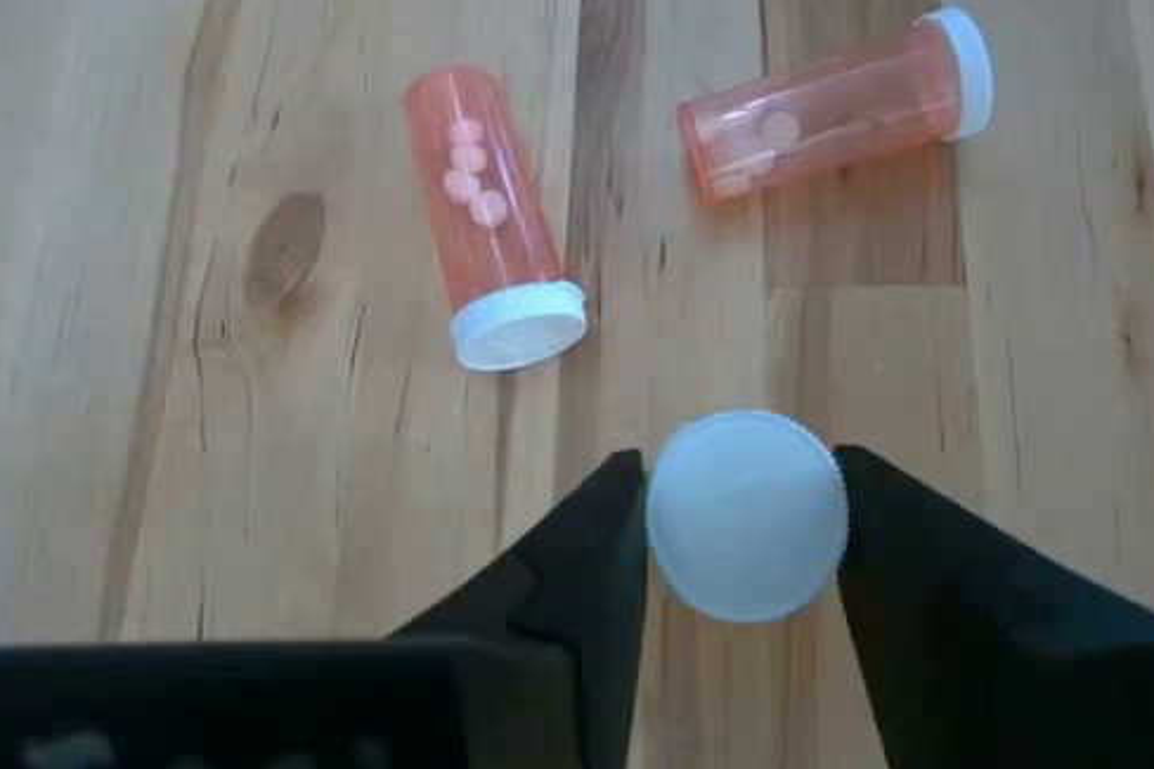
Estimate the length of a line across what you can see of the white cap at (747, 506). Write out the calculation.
Real span ≈ 2.6 cm
Endpoints: (747, 410), (747, 621)
Apparent span = 621 − 410 = 211 px
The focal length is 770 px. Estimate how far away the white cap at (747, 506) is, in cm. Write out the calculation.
Depth = focal length × real span ÷ apparent span = 770 × 2.6 ÷ 211 = 9.5 cm
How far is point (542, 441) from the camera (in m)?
0.16
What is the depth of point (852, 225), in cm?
16.9
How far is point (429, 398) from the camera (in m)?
0.16
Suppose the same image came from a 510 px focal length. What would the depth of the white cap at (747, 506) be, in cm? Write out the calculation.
Depth = focal length × real span ÷ apparent span = 510 × 2.6 ÷ 211 = 6.3 cm
